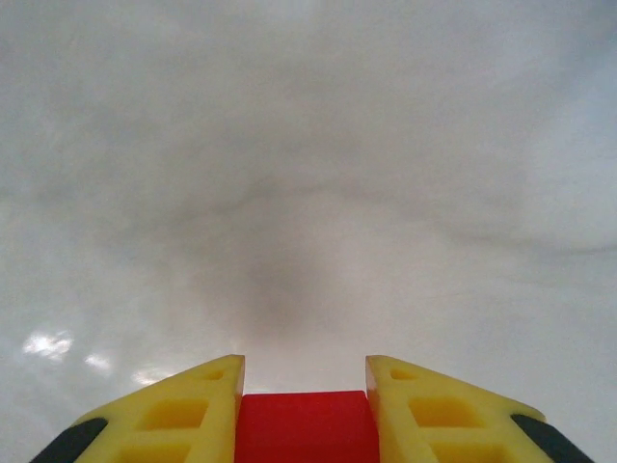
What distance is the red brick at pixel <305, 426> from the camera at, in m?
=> 0.072 m
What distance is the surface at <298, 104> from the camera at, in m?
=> 0.122 m
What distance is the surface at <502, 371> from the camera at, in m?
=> 0.158 m
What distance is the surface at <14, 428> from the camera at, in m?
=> 0.121 m
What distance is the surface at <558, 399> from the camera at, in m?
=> 0.167 m
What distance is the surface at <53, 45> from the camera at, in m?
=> 0.105 m
